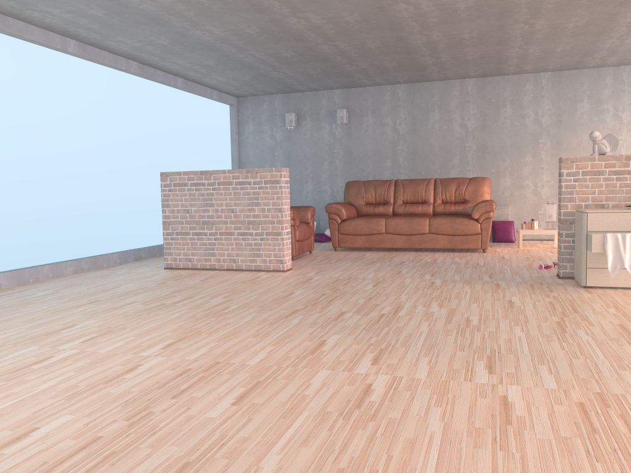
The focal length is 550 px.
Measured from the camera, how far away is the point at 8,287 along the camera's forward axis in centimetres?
500

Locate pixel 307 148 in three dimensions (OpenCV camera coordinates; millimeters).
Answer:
(-129, -1475, 9178)

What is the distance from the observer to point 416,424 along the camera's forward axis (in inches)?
74.0

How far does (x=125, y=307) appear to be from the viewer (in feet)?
13.1

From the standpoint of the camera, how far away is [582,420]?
74.1 inches

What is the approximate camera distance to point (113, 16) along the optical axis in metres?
5.08

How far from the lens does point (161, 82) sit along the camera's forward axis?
7380 millimetres

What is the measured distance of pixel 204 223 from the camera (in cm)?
578

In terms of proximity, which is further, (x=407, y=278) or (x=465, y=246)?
(x=465, y=246)

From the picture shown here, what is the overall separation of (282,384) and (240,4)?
3.71 metres

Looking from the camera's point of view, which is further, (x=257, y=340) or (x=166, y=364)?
(x=257, y=340)

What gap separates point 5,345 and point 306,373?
1.77 metres

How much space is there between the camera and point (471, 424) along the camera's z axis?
1868mm

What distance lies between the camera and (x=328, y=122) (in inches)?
356

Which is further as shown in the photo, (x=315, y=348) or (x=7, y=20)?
(x=7, y=20)

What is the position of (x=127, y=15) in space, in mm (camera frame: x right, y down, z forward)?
(-1735, -2042, 5052)

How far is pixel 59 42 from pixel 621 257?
5.54 metres

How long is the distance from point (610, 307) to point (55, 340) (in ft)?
11.4

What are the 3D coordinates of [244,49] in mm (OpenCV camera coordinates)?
(-818, -2167, 6332)

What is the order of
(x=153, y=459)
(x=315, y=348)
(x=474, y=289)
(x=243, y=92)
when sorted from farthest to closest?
(x=243, y=92)
(x=474, y=289)
(x=315, y=348)
(x=153, y=459)

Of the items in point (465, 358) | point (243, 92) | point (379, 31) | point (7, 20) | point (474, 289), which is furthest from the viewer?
point (243, 92)

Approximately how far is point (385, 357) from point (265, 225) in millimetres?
3126

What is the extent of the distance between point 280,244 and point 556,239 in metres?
4.18
